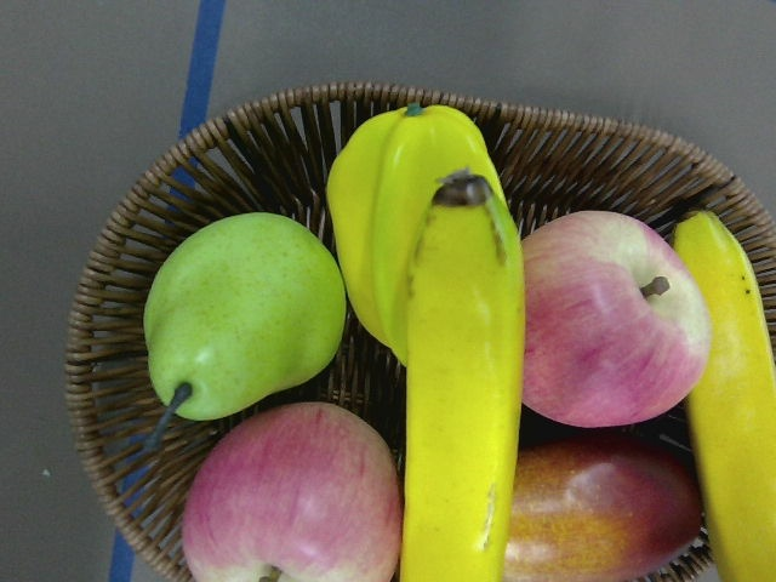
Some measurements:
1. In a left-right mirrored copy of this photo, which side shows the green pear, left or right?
right
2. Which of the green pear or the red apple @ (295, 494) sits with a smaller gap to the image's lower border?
the red apple
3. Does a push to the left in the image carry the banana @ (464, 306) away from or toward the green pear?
toward
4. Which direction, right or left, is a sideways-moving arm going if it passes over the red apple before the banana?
right
